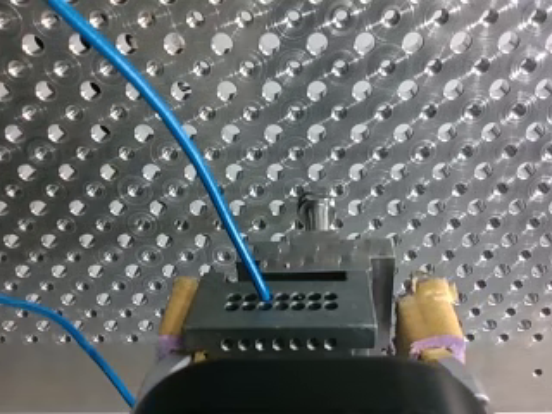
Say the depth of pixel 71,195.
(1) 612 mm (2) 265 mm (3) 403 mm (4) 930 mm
2
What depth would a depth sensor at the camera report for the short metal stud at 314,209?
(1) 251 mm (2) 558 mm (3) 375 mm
1
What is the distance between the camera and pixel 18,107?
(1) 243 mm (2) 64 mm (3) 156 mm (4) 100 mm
1
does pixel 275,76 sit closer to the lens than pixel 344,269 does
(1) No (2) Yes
1
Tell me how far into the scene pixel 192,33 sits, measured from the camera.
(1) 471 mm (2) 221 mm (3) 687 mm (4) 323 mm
2
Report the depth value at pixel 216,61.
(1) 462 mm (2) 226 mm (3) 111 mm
2
